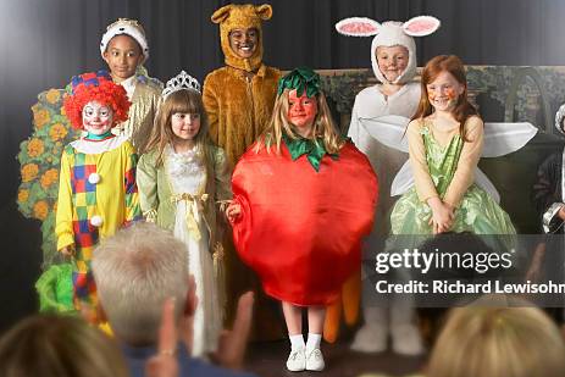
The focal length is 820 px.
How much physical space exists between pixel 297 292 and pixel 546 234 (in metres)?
1.05

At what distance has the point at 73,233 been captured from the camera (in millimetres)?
3558

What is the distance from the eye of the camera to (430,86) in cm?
343

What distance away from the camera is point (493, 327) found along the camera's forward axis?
1663mm

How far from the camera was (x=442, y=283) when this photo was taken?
328 centimetres

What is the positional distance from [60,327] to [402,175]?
2.06 meters

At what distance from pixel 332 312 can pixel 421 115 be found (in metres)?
0.91

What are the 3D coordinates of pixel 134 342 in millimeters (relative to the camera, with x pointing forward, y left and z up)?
(2121, 381, -397)

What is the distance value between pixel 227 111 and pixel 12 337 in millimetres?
2022

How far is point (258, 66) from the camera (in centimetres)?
351

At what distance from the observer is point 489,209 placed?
11.1 ft

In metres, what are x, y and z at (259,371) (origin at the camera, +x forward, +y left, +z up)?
(3.33, 0.09, -0.74)

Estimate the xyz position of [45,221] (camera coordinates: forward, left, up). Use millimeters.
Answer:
(3576, 1028, -143)

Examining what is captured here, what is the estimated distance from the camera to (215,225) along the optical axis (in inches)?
140

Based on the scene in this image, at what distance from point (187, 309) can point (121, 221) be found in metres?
1.43

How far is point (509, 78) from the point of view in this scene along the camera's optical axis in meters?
3.34

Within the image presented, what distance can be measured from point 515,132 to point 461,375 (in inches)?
76.6

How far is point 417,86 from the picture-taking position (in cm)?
345
